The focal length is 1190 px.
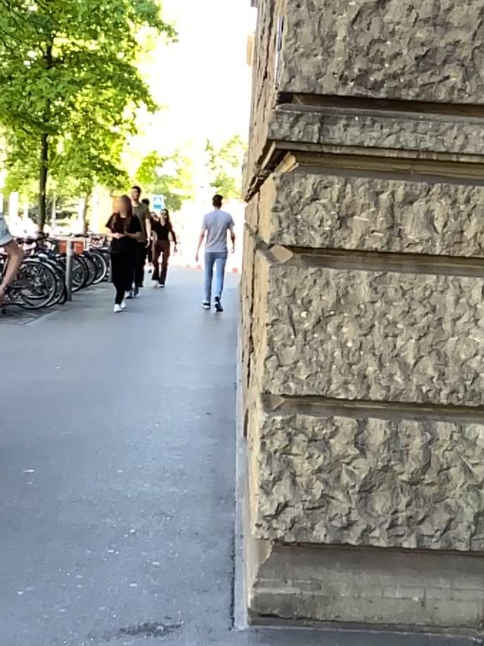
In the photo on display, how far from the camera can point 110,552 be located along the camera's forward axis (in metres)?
4.81

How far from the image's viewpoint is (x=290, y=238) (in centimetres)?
397

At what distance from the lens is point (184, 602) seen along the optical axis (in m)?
4.27

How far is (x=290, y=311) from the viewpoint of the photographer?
4.00 m

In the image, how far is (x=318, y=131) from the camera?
3.93 meters

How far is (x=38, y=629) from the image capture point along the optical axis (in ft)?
12.9

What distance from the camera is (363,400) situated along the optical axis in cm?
406

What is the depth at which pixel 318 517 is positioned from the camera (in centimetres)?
410
